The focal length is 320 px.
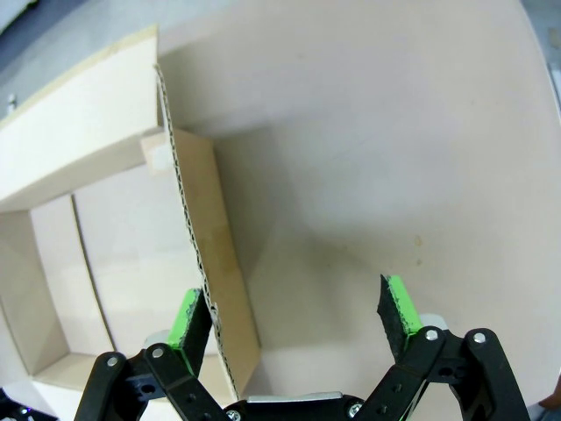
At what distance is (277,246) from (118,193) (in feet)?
0.70

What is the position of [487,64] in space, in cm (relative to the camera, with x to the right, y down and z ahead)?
(23.4, -17.6, 27.7)

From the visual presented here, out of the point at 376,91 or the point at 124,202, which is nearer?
the point at 376,91

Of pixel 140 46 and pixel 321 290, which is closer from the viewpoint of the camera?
pixel 140 46

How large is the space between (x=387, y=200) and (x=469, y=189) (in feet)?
0.31

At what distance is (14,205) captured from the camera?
336 mm

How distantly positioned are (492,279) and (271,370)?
0.28 meters

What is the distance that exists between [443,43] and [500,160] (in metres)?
0.14

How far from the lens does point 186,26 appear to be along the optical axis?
33.6 cm

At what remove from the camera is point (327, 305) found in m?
0.34

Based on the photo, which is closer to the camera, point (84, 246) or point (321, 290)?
point (321, 290)

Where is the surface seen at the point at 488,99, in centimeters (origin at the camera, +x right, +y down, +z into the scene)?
(22.9, -13.2, 28.2)

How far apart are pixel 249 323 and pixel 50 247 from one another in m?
0.33

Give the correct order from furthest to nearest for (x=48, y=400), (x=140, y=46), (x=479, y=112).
(x=48, y=400) > (x=479, y=112) > (x=140, y=46)

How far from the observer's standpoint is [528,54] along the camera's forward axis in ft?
0.86

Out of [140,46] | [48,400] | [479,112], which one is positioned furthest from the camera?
[48,400]

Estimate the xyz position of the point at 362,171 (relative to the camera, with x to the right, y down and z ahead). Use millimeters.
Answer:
(83, -49, 318)

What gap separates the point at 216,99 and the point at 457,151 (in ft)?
0.88

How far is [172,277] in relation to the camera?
14.40 inches

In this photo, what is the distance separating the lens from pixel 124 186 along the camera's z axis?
14.39 inches

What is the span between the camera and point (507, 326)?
30.2 cm

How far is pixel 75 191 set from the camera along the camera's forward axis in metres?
0.38

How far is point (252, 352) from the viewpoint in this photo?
33.2 cm
